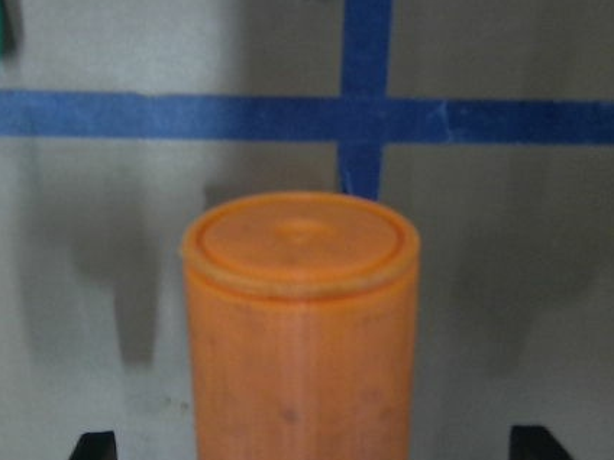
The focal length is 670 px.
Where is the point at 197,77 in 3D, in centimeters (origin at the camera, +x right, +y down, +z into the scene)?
(-2.3, -3.3, 14.2)

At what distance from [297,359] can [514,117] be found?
0.077 m

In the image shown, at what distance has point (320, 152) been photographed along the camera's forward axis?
0.496 feet

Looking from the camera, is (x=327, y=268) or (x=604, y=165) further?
(x=604, y=165)

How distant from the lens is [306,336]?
11.3cm

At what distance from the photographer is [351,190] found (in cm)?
15.5

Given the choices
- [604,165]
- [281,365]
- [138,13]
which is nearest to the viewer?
[281,365]

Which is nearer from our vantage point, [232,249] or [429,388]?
[232,249]

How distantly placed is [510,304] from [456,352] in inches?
0.71

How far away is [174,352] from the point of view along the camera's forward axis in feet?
0.545

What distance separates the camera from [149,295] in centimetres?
16.0

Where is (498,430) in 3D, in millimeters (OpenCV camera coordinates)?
(51, 53, 185)

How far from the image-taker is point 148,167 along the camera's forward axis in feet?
0.485

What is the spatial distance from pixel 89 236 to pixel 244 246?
48mm

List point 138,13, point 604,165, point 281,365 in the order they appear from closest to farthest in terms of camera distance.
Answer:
point 281,365 → point 138,13 → point 604,165

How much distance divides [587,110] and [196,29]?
88 mm

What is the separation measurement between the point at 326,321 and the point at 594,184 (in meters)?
0.084

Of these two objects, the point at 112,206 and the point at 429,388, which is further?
the point at 429,388

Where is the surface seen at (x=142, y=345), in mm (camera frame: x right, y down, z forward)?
(-41, 28, 164)

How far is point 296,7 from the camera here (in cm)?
13.9

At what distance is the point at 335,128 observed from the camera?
0.149m

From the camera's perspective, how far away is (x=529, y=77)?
0.493ft

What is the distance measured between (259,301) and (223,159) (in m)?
0.047
